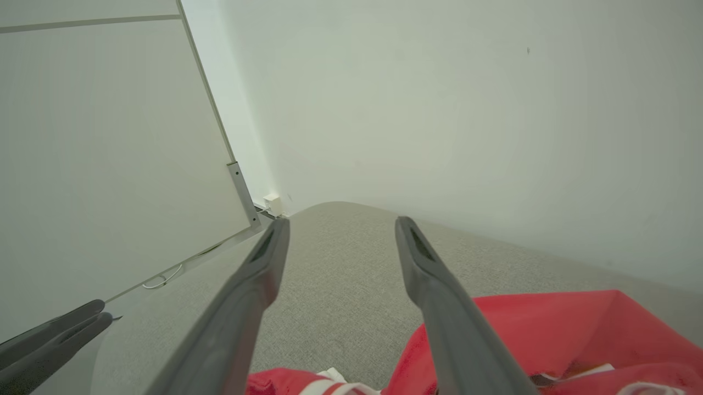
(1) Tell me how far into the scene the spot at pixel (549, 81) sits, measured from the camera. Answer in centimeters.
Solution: 38.5
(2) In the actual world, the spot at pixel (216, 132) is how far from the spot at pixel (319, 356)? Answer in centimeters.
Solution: 97.6
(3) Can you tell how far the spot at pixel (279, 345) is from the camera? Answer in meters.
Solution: 0.270
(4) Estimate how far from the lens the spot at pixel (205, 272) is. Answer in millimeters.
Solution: 427
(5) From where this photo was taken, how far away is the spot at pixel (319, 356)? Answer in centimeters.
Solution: 25.0
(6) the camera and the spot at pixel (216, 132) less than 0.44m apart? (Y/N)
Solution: N.
